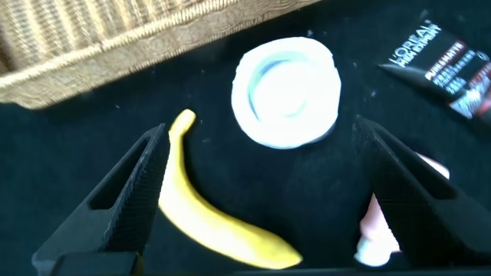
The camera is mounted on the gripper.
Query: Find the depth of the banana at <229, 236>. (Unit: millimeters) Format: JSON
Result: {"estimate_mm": 228}
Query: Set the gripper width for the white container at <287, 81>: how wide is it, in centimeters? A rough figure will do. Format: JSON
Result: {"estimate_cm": 10}
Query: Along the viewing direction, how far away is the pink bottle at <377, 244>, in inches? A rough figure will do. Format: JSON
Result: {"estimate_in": 9}
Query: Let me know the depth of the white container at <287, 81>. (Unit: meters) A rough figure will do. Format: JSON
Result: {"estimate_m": 0.23}
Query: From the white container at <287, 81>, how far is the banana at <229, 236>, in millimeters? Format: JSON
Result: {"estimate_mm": 153}
